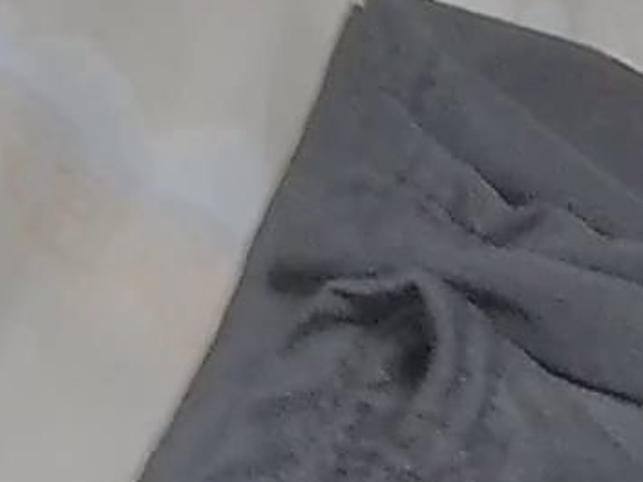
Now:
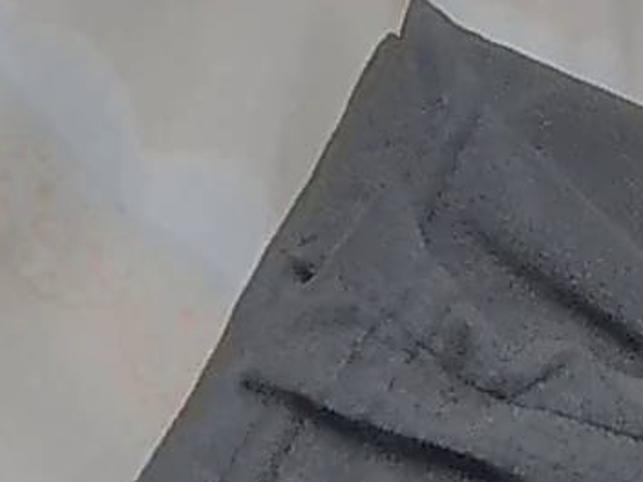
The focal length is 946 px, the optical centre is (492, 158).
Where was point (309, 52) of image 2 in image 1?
[284, 32]
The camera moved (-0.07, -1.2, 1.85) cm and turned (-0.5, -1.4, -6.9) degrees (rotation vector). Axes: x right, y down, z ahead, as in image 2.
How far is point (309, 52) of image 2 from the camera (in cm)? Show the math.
Same point in image 1: (284, 32)
Lens distortion: small
With the camera's turn undone = (284, 32) rotated by (0.5, 1.4, 6.9) degrees = (325, 2)
Shift in y = 2 - 52 = -50 px
Pixels from centre = 2 - 158 = -156 px
Depth = (focal length * move down - pixels from centre * move ahead) / shift = (946 * (-1.2) - (-156) * 1.85) / (-50) = (-1135.2 - (-288.6)) / (-50) = -846.6 / (-50) = 16.9 cm
